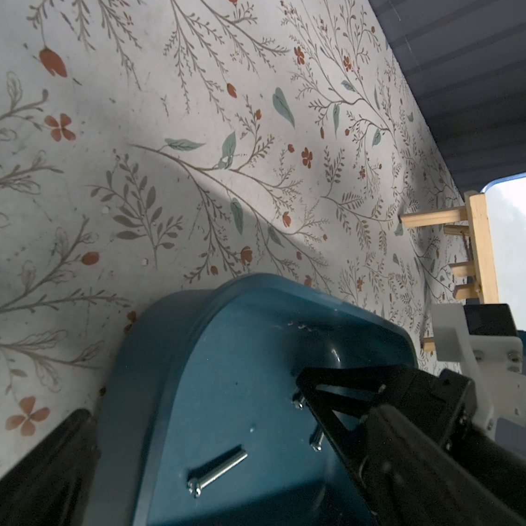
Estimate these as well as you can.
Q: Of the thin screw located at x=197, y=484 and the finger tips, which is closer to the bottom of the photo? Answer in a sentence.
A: The thin screw located at x=197, y=484 is nearer the bottom of the photo than the finger tips.
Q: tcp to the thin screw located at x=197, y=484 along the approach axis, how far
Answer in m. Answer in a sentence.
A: Ignoring sideways offset, the thin screw located at x=197, y=484 is ahead of the fingertips along the tool axis by 0.034 m.
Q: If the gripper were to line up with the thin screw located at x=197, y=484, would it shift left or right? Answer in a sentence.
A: From the hand's current position, the thin screw located at x=197, y=484 is to the left.
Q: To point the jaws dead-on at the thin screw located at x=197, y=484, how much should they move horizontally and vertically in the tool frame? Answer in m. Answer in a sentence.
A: To center the thin screw located at x=197, y=484 on the tool axis, the gripper moves 0.017 m left and 0.095 m down.
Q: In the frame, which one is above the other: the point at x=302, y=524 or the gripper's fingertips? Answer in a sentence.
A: In the frame, the gripper's fingertips are above the point at x=302, y=524.
